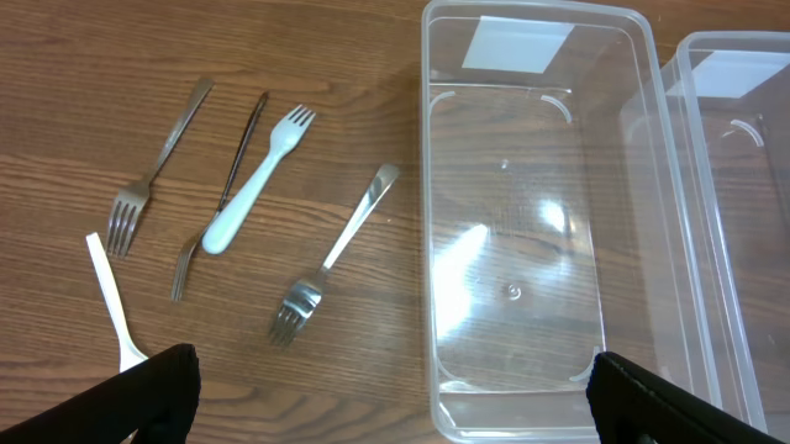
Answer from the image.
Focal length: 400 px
Getting the white utensil handle at 109,296 to the white plastic fork at 253,179 means moving it which way on screen, right or left? Answer in JSON.
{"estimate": "right"}
Judging by the image, which way, down or up, should the white plastic fork at 253,179 go to reach the white utensil handle at 109,296? Answer in JSON.
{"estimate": "down"}
